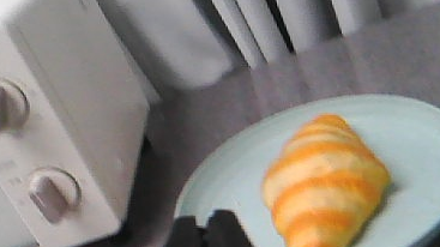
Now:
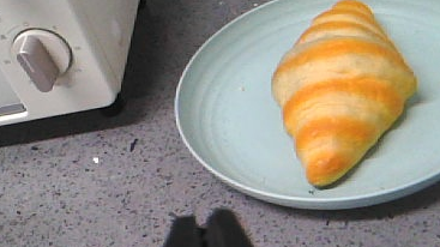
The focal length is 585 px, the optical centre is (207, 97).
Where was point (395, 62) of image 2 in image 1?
[363, 157]
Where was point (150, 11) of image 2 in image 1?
[155, 151]
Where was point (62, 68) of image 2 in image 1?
[71, 202]
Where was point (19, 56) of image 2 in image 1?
[32, 195]
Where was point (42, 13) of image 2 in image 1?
[50, 155]
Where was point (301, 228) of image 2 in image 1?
out of view
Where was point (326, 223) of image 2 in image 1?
out of view
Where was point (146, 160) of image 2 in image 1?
out of view
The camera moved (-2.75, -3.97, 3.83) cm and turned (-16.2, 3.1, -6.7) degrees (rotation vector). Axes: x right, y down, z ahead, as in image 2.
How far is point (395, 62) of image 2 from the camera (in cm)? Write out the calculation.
Match in image 1: (363, 157)
Lens distortion: small
Without the rotation = (363, 157) rotated by (16.2, -3.1, 6.7) degrees = (332, 7)
Shift in x = 332 - 395 = -63 px
Pixels from centre = 332 - 207 = 125 px
Depth = (focal length · move right - pixels from centre · move ahead) / shift = (585 · (-2.75) - 125 · 3.83) / (-63) = (-1608.75 - 478.75) / (-63) = -2087.5 / (-63) = 33.1 cm
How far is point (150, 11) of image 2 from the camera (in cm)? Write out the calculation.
Match in image 1: (155, 151)
Lens distortion: small
Without the rotation = (155, 151) rotated by (16.2, -3.1, 6.7) degrees = (125, -24)
Shift in y = -24 - 11 = -35 px
Pixels from centre = -24 - 97 = -121 px
Depth = (focal length · move down - pixels from centre · move ahead) / shift = (585 · (-3.97) - (-121) · 3.83) / (-35) = (-2322.45 - (-463.43)) / (-35) = -1859.02 / (-35) = 53.1 cm
